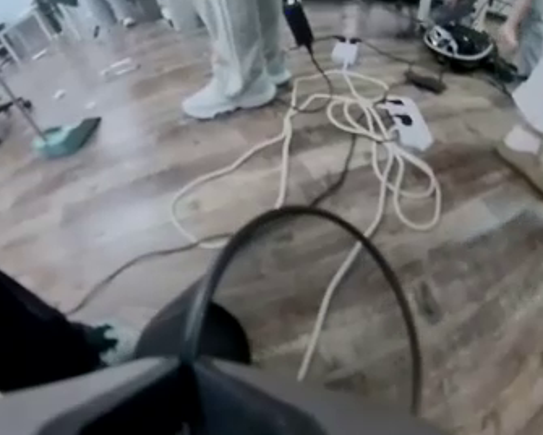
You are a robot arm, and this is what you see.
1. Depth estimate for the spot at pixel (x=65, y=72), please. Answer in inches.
52.6
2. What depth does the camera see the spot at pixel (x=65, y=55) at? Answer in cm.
169.4
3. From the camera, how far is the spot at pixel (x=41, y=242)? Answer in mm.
480
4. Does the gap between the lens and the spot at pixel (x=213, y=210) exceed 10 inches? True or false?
True
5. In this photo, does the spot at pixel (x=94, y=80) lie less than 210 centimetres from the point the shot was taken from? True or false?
True
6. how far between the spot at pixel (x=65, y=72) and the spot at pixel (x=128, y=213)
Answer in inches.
73.7
